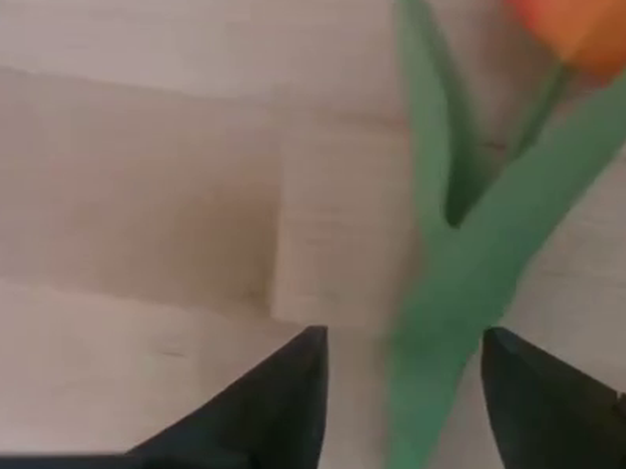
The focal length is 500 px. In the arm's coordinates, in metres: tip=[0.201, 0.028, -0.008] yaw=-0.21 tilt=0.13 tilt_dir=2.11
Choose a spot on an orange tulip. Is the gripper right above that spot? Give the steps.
Orange tulip: pixel (601, 18)
Spot straight below the gripper: (412, 345)
Gap right in the image ≈ 0.030 m
Gap up in the image ≈ 0.064 m
Image right, in the arm's axes = (cos(yaw), sin(yaw)) = (cos(-0.21), sin(-0.21)) = (0.978, -0.208)
Image up, in the arm's axes = (-sin(yaw), cos(yaw)) = (0.208, 0.978)
Move = gap right · image right + gap up · image up = 0.030 · (0.978, -0.208) + 0.064 · (0.208, 0.978) = (0.043, 0.056) m
Goal = tip + move = (0.201, 0.028) + (0.043, 0.056) = (0.244, 0.084) m
Length of the move = √(0.043² + 0.056²) = 0.071 m
Lined up (within 0.02 m)? 0.071 ≥ 0.02, so no
